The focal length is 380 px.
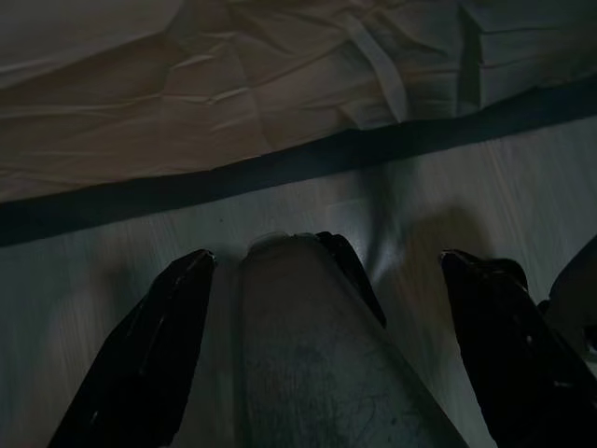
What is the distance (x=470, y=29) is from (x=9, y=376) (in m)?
0.62

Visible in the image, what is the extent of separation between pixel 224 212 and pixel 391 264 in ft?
0.76

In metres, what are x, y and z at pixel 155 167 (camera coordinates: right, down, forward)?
(-0.112, -0.043, 0.289)

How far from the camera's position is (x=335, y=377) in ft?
0.34

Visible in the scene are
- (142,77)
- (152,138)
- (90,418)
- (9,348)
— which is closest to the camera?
(90,418)

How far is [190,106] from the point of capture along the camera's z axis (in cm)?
23.1

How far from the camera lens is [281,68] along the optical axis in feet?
0.71

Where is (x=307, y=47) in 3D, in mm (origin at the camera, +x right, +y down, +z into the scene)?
(3, -97, 206)

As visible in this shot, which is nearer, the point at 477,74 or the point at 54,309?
the point at 477,74

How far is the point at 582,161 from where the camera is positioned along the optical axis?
520mm

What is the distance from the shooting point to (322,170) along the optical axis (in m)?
0.48

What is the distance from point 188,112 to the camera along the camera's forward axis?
9.28 inches

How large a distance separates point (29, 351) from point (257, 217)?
1.108 ft

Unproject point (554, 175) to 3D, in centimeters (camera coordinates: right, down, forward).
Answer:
(34.8, -6.6, 51.6)

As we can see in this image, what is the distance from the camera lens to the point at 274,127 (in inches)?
10.93

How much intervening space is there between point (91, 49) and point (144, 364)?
165 millimetres

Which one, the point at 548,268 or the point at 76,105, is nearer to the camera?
the point at 76,105

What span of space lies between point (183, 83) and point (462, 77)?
0.19 meters

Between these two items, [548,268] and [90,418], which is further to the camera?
[548,268]

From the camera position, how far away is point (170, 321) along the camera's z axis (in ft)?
0.26

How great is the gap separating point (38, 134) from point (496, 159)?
51.9cm

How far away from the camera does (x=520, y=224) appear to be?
50.5 centimetres

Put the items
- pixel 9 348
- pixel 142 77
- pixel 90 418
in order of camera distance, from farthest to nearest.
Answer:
1. pixel 9 348
2. pixel 142 77
3. pixel 90 418
